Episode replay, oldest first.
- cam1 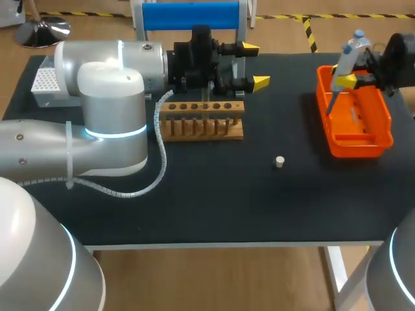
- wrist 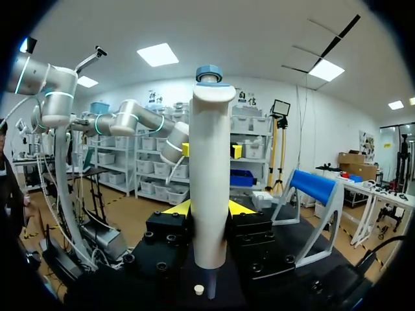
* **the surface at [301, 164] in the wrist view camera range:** 7.9 ft
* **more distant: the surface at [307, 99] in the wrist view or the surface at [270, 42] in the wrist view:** the surface at [307, 99] in the wrist view
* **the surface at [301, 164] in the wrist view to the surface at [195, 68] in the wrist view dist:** 9.6 ft
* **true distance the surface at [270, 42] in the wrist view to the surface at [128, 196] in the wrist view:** 11.9 ft
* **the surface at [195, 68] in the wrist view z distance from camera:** 7.8 ft
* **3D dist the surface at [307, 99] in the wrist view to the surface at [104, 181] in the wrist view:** 16.5 ft
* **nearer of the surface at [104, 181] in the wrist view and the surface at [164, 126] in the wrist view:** the surface at [164, 126] in the wrist view
